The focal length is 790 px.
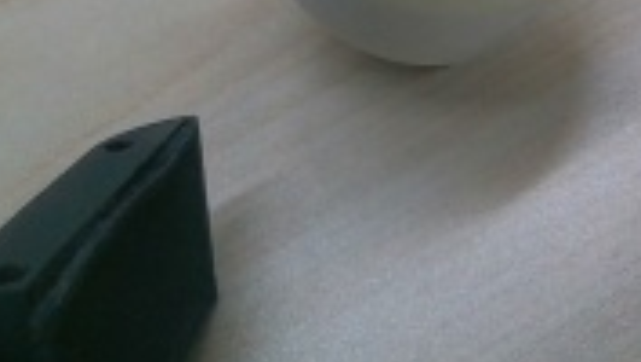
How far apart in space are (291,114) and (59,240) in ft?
0.17

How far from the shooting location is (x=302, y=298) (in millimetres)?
106

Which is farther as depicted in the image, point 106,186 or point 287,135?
point 287,135

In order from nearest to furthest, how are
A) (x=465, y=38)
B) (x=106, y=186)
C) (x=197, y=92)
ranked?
1. (x=106, y=186)
2. (x=465, y=38)
3. (x=197, y=92)

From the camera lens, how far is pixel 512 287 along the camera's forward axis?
0.10 meters

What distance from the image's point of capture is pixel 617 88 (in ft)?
0.37

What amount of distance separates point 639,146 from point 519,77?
0.067 ft

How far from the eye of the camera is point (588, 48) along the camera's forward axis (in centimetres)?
11.6

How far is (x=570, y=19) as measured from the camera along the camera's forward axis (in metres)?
0.12

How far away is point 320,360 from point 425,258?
0.02 m

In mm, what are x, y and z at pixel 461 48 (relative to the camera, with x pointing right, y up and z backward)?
(19, 18, -104)

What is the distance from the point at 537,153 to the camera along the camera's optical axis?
110 mm

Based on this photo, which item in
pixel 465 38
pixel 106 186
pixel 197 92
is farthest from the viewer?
pixel 197 92

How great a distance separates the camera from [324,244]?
109 mm

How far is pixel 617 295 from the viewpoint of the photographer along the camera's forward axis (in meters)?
0.10

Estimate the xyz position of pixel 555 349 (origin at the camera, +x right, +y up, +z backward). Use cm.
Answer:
(3.0, -2.1, -9.9)

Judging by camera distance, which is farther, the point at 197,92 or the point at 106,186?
the point at 197,92

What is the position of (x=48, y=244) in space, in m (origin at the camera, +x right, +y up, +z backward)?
(-0.022, -0.005, -0.069)

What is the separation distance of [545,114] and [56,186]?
67 mm

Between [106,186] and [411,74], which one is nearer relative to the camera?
[106,186]

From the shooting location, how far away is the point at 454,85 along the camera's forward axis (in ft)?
0.38

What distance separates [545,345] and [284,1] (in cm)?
6.6
